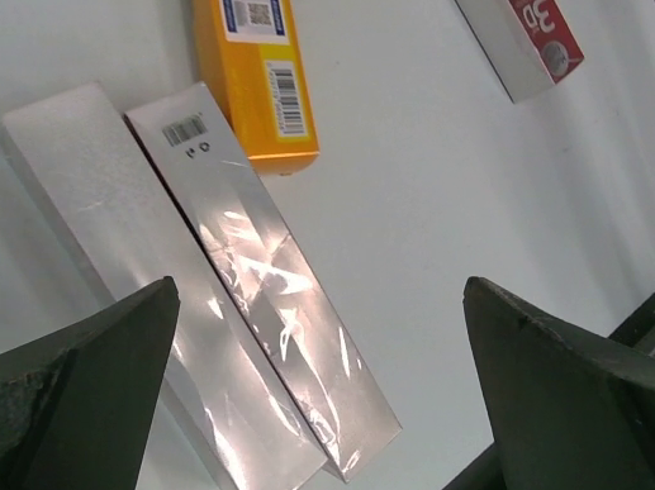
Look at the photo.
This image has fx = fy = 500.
Which one is closer up, the spot at 446,139 or the spot at 174,247? Tell me briefly.
Answer:
The spot at 174,247 is the nearer one.
Which one is closer up, the spot at 281,38 or the spot at 238,179? Tell me briefly.
Answer:
The spot at 238,179 is the nearer one.
Which one is closer up, the spot at 394,282 or the spot at 81,485? Tell me briefly.
Answer:
The spot at 81,485 is the nearer one.
More than 580 mm between the camera and the spot at 295,127? Return a boolean.
Answer:
false
What's the distance between the spot at 174,247 and the spot at 81,485? Tell me briefly.
Answer:
Around 123 mm, point to point.
